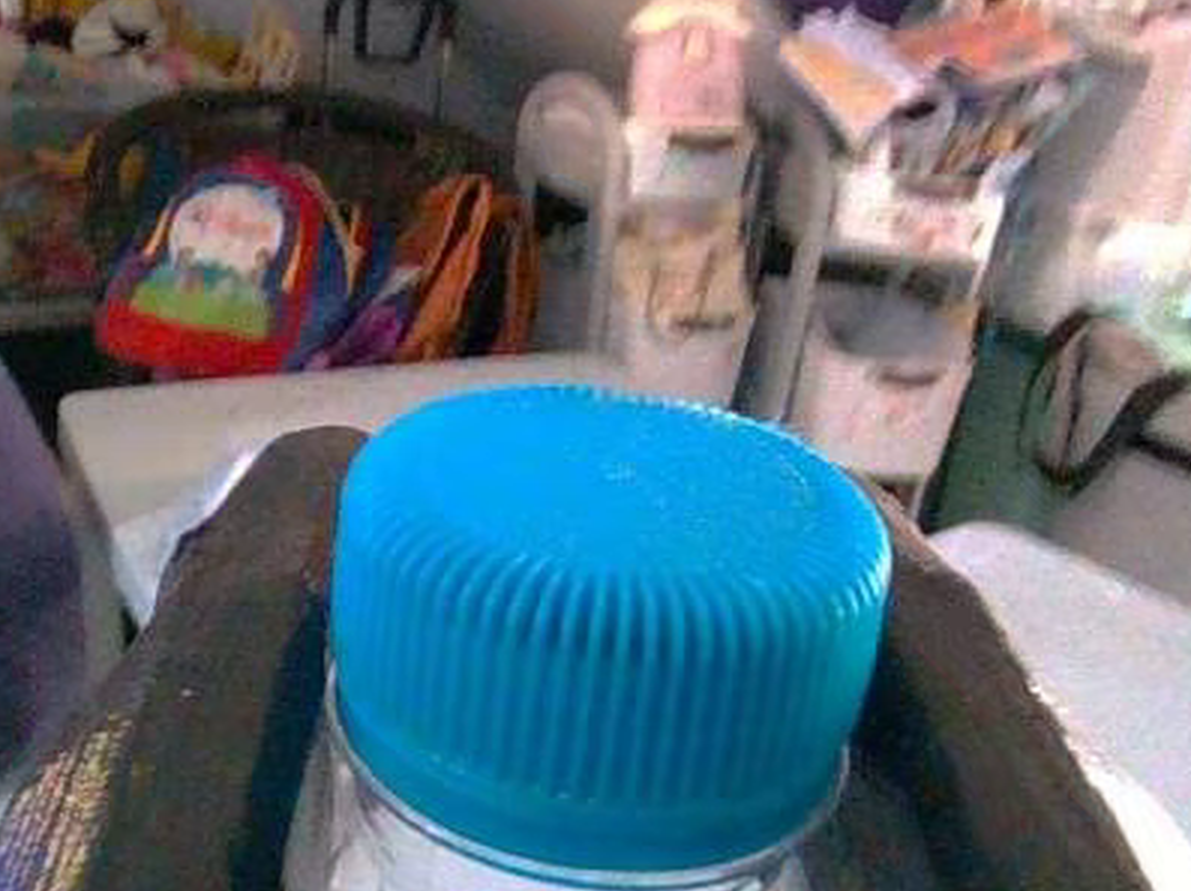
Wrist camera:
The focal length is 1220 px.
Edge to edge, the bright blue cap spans 0.029 m.
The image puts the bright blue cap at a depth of 0.058 m.
